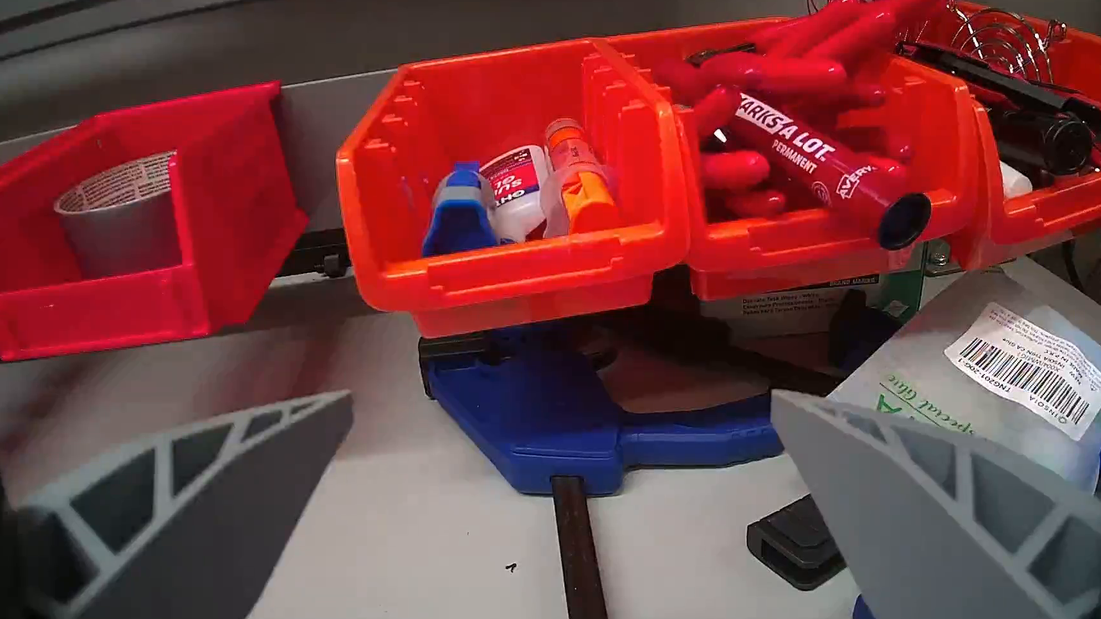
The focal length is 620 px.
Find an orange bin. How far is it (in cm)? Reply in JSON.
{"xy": [449, 111], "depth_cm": 31.9}
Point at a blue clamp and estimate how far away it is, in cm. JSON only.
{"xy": [529, 399], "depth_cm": 27.6}
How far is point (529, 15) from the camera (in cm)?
45.3
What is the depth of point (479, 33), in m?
0.454
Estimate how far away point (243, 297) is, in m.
0.244
